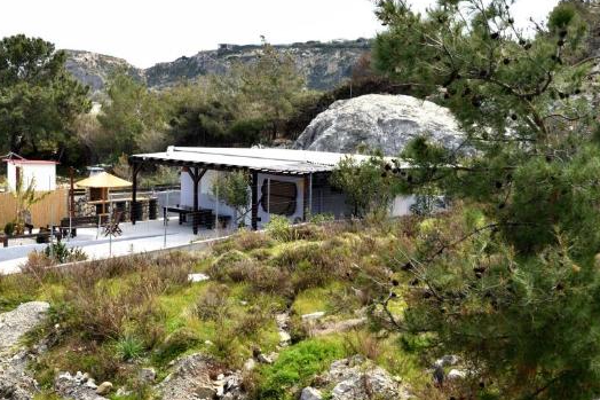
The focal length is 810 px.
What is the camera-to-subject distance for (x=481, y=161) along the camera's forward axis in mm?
7212

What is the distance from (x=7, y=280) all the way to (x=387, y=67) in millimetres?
12633

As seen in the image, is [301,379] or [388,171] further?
[301,379]

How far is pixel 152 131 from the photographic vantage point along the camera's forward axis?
44.4m

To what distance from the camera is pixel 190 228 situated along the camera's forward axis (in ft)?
89.9

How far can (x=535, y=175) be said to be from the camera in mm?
6190

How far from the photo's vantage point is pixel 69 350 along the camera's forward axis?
47.4 feet

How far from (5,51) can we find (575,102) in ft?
149

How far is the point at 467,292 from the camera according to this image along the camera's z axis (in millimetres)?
6431

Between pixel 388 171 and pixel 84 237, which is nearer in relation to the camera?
pixel 388 171

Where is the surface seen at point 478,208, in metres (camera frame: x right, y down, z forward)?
(1.51, 0.07, 7.26)

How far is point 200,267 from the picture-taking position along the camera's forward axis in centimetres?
1874

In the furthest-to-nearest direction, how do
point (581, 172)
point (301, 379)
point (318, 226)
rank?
point (318, 226) → point (301, 379) → point (581, 172)

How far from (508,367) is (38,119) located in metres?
41.8

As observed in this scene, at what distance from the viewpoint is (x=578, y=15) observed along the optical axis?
7.31 metres

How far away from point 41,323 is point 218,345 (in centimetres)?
399

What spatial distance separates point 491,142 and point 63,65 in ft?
148

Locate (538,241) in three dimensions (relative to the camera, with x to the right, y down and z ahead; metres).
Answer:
(1.79, 0.31, 6.48)

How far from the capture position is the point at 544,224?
20.9 feet

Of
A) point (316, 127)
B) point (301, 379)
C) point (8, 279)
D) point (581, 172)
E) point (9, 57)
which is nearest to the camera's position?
point (581, 172)

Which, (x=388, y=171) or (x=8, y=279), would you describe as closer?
(x=388, y=171)

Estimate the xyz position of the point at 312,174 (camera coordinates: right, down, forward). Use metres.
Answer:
(0.33, -0.78, 25.30)

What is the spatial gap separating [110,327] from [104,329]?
12 centimetres
